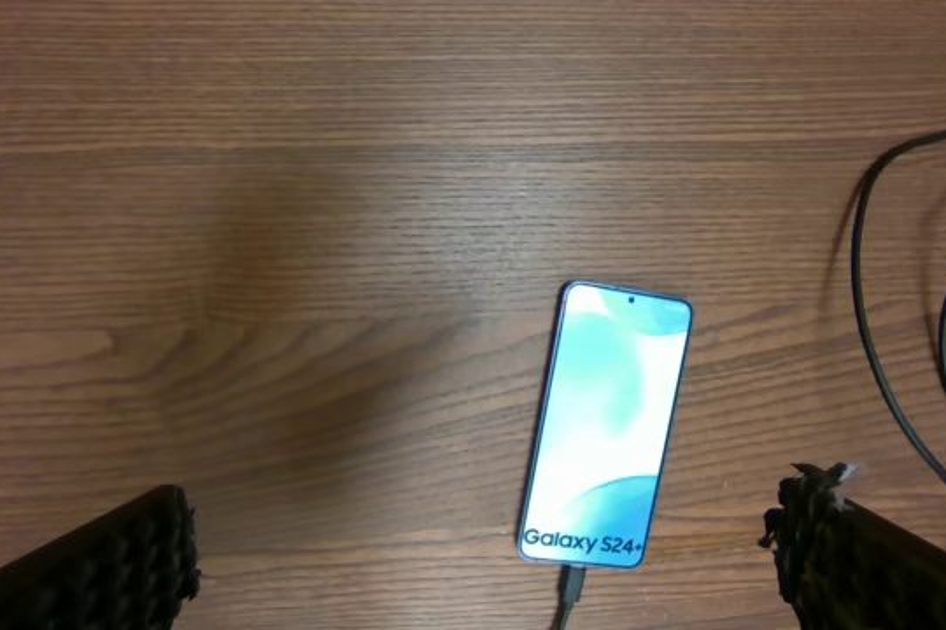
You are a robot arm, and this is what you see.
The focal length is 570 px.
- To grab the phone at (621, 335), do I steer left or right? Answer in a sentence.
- Aligning the TCP with the phone at (621, 335) requires a shift to the right.
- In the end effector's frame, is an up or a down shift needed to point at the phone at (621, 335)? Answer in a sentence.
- In the end effector's frame, the vertical direction toward the phone at (621, 335) is down.
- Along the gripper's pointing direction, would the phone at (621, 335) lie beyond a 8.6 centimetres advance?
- Yep
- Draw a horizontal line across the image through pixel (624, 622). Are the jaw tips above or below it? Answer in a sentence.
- In the image, the jaw tips are above pixel (624, 622).
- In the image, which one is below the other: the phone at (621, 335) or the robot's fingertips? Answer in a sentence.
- The robot's fingertips appear below the phone at (621, 335) in the image.
